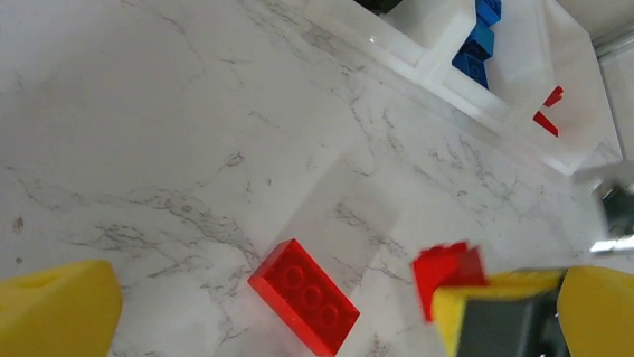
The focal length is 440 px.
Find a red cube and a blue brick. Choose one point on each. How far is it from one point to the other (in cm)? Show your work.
Red cube: at (289, 280), depth ≈ 24.7 cm
Blue brick: at (488, 6), depth ≈ 46.9 cm
Gap in the image plane ≈ 29.7 cm
Depth gap = 46.9 - 24.7 = 22.2 cm
Straight-line distance = √(gap in the image plane² + depth gap²) = √(29.7² + 22.2²) = 37.1 cm
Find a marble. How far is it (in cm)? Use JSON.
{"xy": [174, 128], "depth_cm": 26.0}
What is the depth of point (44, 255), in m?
0.200
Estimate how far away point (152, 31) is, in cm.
27.1
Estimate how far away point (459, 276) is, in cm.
26.0
